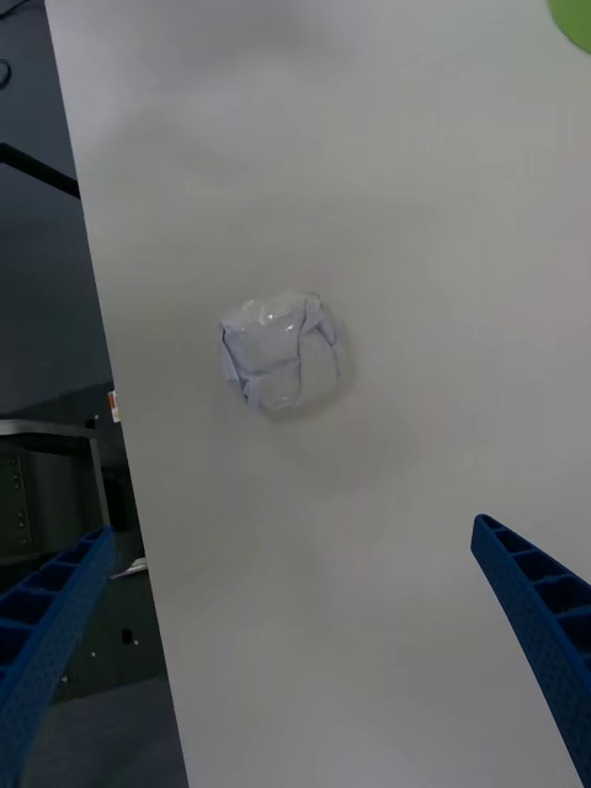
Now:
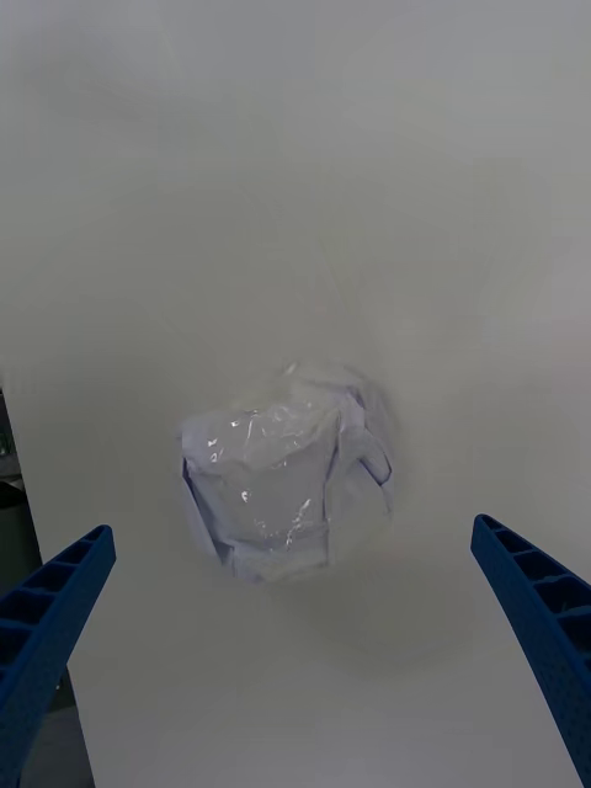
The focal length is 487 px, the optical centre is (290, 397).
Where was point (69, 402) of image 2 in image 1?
[145, 329]
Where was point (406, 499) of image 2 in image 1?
[355, 382]
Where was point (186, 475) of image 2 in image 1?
[224, 340]
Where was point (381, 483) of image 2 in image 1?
[331, 344]
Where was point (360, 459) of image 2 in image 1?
[318, 326]
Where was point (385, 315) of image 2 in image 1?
[343, 276]
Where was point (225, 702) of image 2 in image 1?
[238, 512]
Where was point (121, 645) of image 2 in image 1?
[171, 478]
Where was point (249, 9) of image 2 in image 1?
[265, 106]
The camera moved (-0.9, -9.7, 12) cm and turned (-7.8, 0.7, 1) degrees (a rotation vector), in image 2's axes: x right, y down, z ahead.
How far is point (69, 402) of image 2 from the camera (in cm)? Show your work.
Match in image 1: (145, 329)
Lens distortion: small
Without the rotation = (145, 329) rotated by (7.8, -0.7, -1) degrees = (132, 262)
Parallax in y = 262 - 402 = -140 px
Pixels from centre = 262 - 397 = -135 px
Depth = (focal length × move down - pixels from centre × move ahead) / parallax = (487 × (-9.7) - (-135) × 12) / (-140) = (-4723.9 - (-1620)) / (-140) = -3103.9 / (-140) = 22.2 cm
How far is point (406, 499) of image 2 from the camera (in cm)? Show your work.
Match in image 1: (355, 382)
Lens distortion: small
Without the rotation = (355, 382) rotated by (7.8, -0.7, -1) degrees = (349, 314)
Parallax in y = 314 - 499 = -185 px
Pixels from centre = 314 - 397 = -83 px
Depth = (focal length × move down - pixels from centre × move ahead) / parallax = (487 × (-9.7) - (-83) × 12) / (-185) = (-4723.9 - (-996)) / (-185) = -3727.9 / (-185) = 20.2 cm
